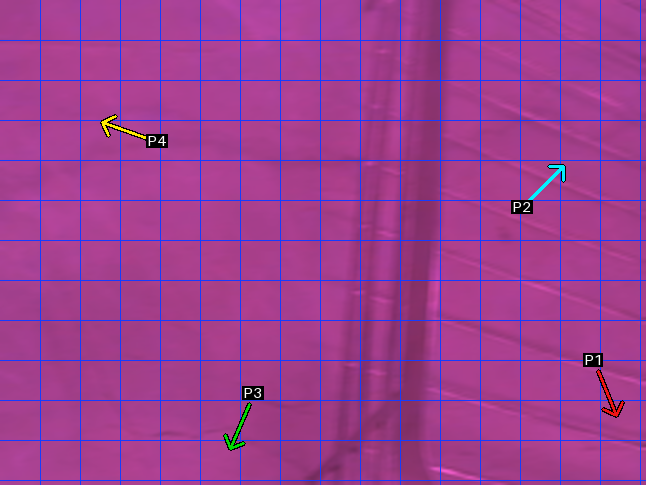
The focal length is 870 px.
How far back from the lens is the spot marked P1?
approximately 38.7 cm
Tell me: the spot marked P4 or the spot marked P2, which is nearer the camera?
the spot marked P4
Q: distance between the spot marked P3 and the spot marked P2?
approximately 23.7 cm
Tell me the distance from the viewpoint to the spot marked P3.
approximately 30.3 cm
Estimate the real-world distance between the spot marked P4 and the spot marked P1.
approximately 25.6 cm
